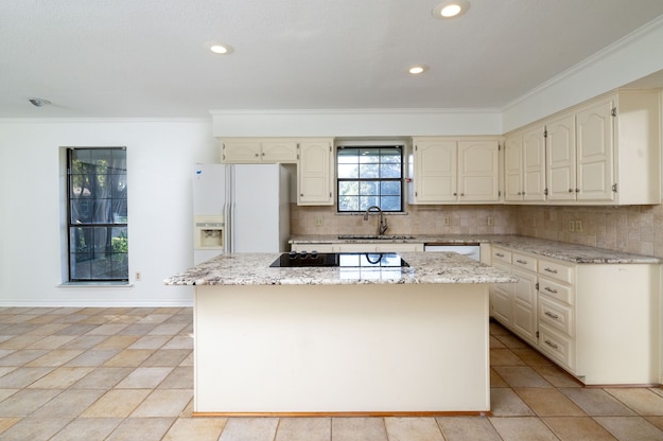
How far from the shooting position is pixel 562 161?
2834mm

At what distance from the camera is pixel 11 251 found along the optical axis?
4.17 m

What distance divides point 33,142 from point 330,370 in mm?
4790

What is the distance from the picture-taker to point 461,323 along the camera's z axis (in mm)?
1903

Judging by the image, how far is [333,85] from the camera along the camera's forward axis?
297cm

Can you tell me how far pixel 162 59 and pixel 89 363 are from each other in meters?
2.52

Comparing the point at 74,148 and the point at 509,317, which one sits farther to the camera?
the point at 74,148

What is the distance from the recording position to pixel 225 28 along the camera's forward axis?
6.67ft

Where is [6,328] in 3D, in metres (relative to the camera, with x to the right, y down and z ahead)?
(-3.46, 1.15, 3.46)

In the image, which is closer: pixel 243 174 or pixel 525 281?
pixel 525 281

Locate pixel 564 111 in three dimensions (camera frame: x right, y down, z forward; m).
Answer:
(2.02, -0.94, 2.80)

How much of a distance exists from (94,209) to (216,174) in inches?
84.5

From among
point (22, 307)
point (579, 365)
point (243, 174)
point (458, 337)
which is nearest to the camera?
point (458, 337)

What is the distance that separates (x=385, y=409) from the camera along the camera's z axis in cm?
192

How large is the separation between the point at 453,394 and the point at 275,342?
1.10 metres

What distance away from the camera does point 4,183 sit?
13.6 ft

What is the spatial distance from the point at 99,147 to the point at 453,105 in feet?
14.6

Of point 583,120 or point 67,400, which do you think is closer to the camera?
point 67,400

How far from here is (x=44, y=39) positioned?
7.19ft

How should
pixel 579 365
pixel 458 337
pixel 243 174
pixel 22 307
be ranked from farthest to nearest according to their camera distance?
pixel 22 307 > pixel 243 174 > pixel 579 365 > pixel 458 337

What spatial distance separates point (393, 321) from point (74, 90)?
142 inches

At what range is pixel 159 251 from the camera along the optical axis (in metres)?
4.19

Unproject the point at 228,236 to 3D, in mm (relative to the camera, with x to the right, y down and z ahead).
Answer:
(-1071, 170, 3373)
